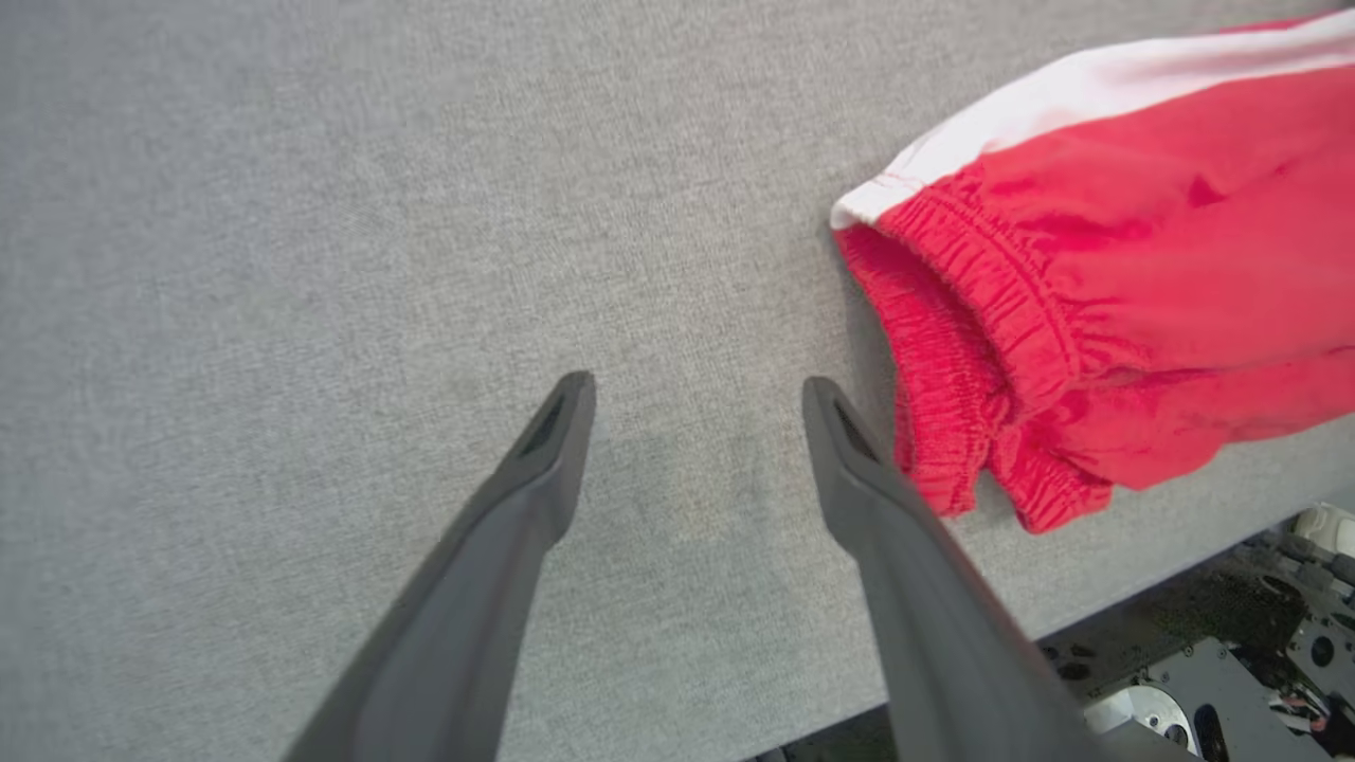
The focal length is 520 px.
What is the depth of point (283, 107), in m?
0.15
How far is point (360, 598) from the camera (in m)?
0.15
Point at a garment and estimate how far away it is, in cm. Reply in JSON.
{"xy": [1098, 239], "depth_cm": 13.0}
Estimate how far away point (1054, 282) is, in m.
0.12
